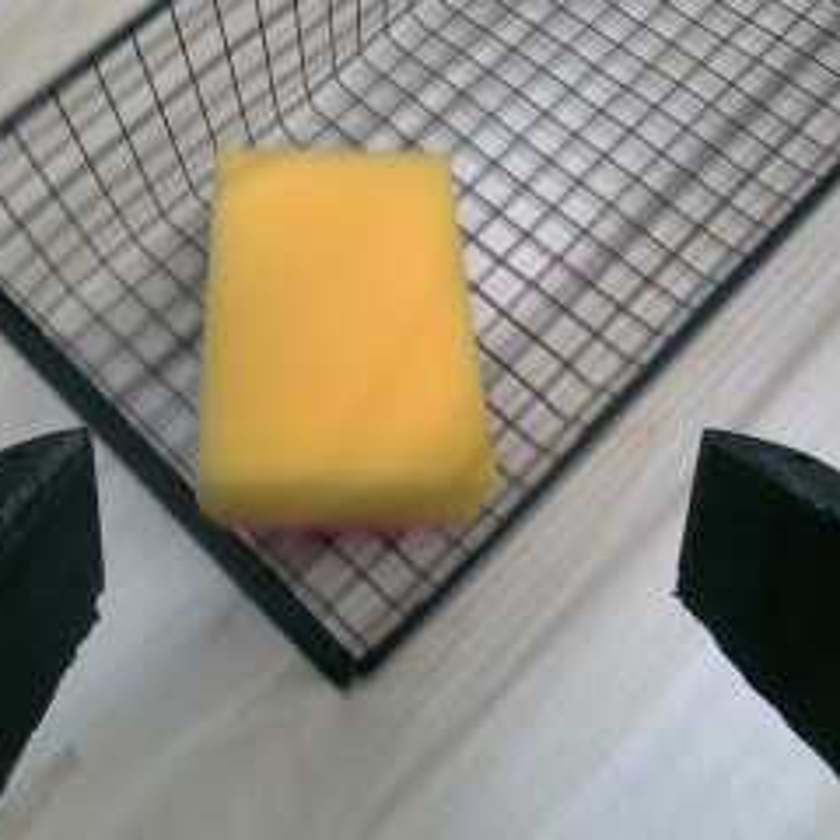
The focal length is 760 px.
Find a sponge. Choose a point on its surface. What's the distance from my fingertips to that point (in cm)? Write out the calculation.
Where the fingertips would meet: pixel (390, 470), depth ≈ 11.4 cm
Sponge: pixel (344, 334), depth ≈ 18.9 cm
Ahead = object depth - fingertip depth = 18.9 - 11.4 = 7.5 cm
Right of the fingertips ≈ -0.5 cm
Down from the fingertips ≈ -2.9 cm
Straight-line distance = √(ahead² + right² + down²) = √(7.5² + (-0.5)² + (-2.9)²) = 8.1 cm
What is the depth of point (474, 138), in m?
0.26
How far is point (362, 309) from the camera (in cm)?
19.3
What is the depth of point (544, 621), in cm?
21.1
